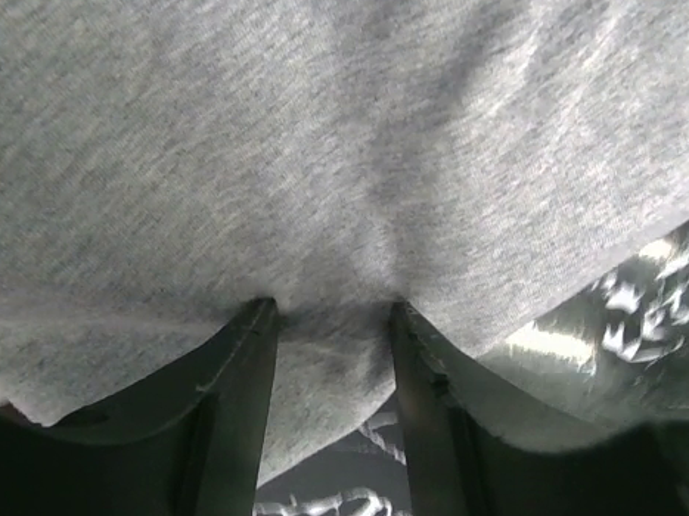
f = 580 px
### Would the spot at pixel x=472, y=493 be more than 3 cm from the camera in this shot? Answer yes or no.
Yes.

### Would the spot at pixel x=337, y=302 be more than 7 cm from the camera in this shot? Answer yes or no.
Yes.

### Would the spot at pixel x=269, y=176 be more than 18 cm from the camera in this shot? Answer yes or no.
No.

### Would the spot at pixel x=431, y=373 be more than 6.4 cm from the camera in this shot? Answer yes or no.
Yes.

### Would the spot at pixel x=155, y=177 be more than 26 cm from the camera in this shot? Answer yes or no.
No.

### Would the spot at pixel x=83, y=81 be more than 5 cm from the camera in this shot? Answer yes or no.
Yes.

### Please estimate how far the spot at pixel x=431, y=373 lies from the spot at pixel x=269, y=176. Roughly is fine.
About 6 cm, straight-line.

